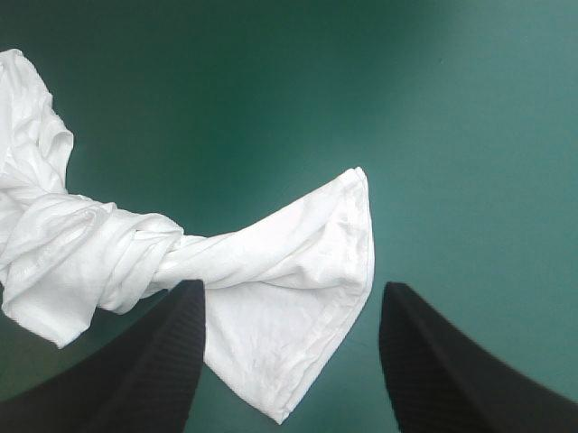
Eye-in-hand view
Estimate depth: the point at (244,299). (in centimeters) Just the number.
38.9

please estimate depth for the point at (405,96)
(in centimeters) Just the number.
46.9

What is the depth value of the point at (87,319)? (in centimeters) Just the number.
38.2

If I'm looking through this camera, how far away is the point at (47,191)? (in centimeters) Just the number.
45.7

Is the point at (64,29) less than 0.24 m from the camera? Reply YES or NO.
NO

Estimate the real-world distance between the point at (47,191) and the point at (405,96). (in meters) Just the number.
0.381

